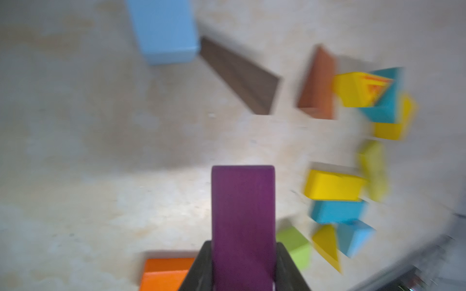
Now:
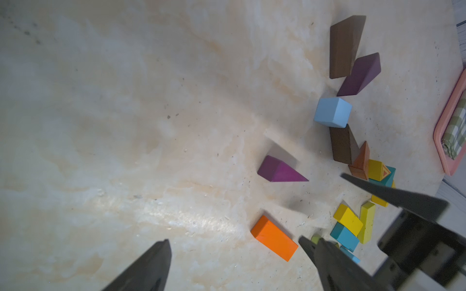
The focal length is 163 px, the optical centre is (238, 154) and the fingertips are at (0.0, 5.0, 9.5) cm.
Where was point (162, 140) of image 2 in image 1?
out of view
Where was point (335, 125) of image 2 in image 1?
[184, 54]
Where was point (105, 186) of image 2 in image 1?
out of view
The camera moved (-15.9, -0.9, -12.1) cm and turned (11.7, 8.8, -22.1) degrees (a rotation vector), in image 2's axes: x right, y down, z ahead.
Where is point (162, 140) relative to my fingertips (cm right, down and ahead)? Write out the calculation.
In image 1: out of view, so can't triangulate
Depth by eye ≈ 15.1 cm
Right of the camera = (x − centre x) × depth ÷ focal length = (162 − 238) × 15.1 ÷ 163 = -7.0 cm
Down from the camera = (y − centre y) × depth ÷ focal length = (140 − 154) × 15.1 ÷ 163 = -1.3 cm
Offset = (right, down, depth) − fingertips = (-7.0, -1.3, 15.1) − (0.0, 5.0, 9.5) = (-7.0, -6.3, 5.6) cm
Between the fingers? no
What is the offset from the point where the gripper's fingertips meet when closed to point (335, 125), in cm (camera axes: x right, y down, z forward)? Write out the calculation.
In image 1: (184, 54)
Lens distortion: small
Without the rotation = (184, 54) rotated by (-11.7, -8.8, 22.1) degrees = (197, 75)
Parallax in x = 197 − 335 = -138 px
Pixels from centre = 197 − 238 = -41 px
Depth = (focal length × move right − pixels from centre × move ahead) ÷ parallax = (163 × (-15.9) − (-41) × (-12.1)) ÷ (-138) = (-2591.7 − 496.1) ÷ (-138) = -3087.8 ÷ (-138) = 22.4 cm
Right of the camera ≈ 13.3 cm
Down from the camera ≈ -3.8 cm
Offset = (right, down, depth) − fingertips = (13.3, -3.8, 22.4) − (0.0, 5.0, 9.5) = (13.3, -8.8, 12.9) cm
Between the fingers? no
